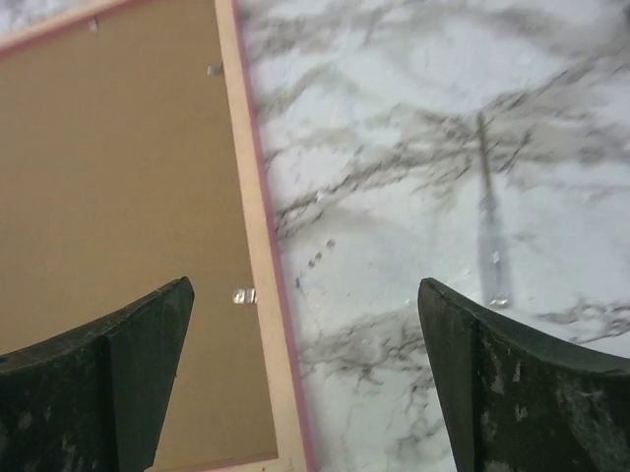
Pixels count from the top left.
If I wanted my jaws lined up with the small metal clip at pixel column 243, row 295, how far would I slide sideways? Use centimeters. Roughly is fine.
left by 5
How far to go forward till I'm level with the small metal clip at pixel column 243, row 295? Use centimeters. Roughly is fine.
6
